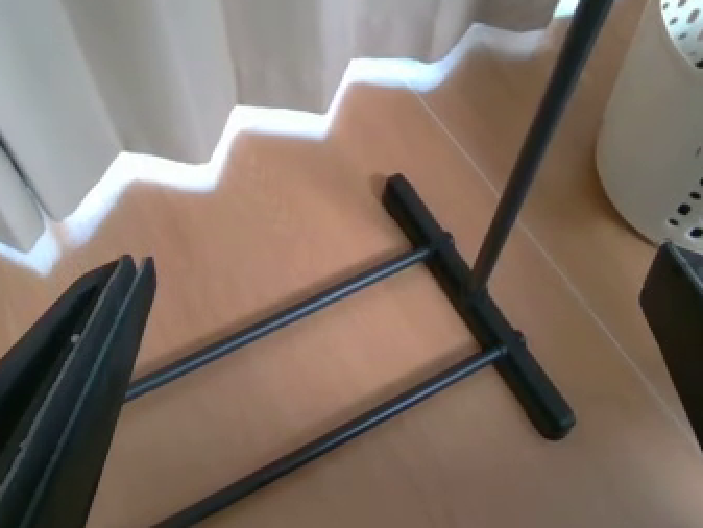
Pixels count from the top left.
| pixel 643,476–pixel 555,168 distance (centimeters) | 44.7 |
| pixel 543,259–pixel 311,238 distance (centimeters) | 31.1 |
| pixel 368,337–pixel 574,180 distance (centimeters) | 39.3 |
| depth at pixel 574,180 (centimeters) | 98.7 |
| pixel 311,238 distance from lens (centimeters) | 91.9 |
| depth to pixel 570,324 (centimeters) | 86.6 |
| camera range to pixel 368,337 (centimeters) | 84.5 |
